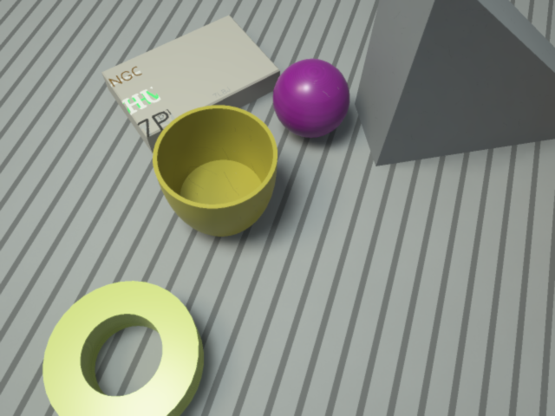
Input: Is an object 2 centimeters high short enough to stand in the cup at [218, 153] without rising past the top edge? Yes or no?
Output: yes
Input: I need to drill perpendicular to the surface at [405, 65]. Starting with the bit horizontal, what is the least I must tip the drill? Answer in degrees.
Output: about 0 degrees
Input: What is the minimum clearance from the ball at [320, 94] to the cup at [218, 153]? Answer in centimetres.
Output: about 2 centimeters
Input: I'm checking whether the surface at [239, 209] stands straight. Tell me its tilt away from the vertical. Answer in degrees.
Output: about 1 degree
